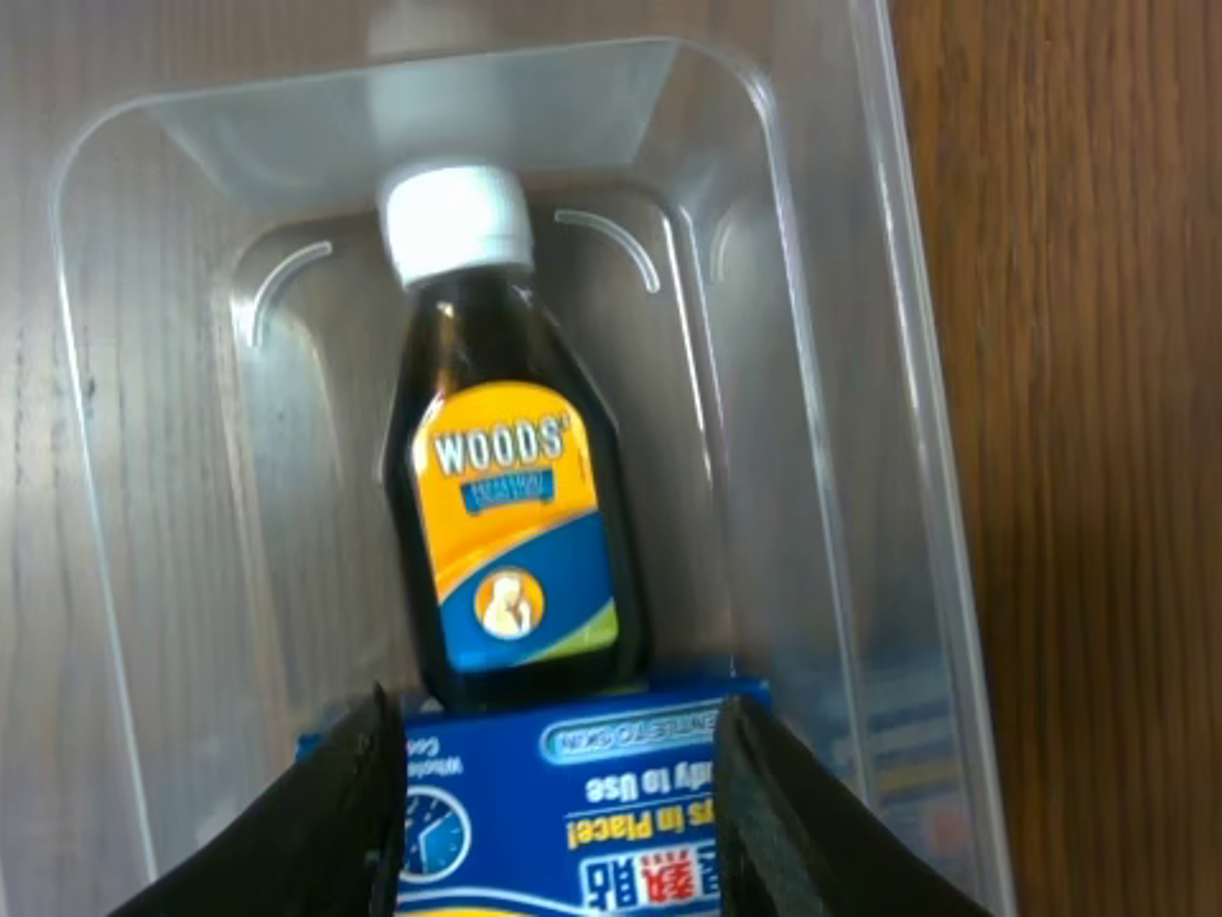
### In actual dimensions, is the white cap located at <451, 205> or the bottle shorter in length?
The white cap.

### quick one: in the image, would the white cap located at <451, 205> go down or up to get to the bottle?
Down.

